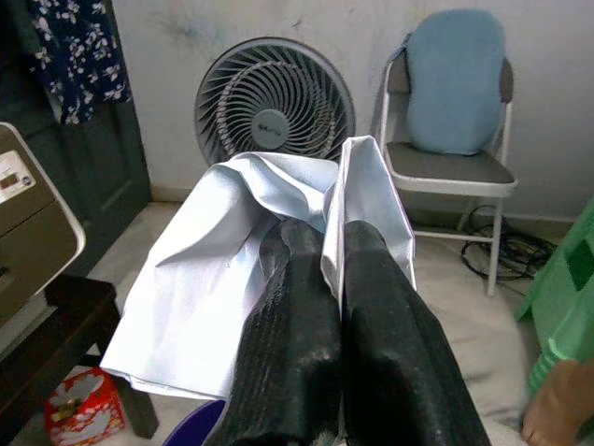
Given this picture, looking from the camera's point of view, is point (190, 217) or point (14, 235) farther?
point (14, 235)

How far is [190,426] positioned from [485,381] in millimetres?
727

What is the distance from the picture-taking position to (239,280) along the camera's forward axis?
114 mm

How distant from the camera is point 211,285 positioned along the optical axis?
0.110m

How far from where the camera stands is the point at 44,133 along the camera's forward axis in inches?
40.15

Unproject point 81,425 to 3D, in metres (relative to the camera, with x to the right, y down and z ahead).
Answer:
(-0.437, 0.411, 0.768)

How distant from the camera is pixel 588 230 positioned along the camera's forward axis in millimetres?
889

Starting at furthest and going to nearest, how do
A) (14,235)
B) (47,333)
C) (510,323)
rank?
(510,323) → (47,333) → (14,235)

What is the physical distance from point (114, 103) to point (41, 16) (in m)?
0.338

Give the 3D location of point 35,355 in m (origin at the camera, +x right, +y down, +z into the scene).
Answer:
(-0.359, 0.182, 0.519)

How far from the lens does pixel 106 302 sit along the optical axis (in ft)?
2.044

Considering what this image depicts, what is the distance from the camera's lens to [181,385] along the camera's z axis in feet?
0.295

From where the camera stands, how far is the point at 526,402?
90.1cm

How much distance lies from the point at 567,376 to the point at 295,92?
0.814 metres

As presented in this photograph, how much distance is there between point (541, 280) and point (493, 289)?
166mm

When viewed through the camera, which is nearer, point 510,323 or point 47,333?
point 47,333

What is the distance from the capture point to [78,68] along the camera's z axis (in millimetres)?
1049

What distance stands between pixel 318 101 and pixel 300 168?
1.615 feet

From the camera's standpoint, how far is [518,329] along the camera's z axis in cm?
106.6

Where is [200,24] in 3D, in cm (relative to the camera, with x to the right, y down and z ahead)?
(-32.9, -67.4, 127.5)

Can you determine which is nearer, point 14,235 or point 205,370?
point 205,370

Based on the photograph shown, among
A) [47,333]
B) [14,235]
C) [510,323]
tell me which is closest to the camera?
[14,235]

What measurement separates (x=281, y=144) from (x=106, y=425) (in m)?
0.707
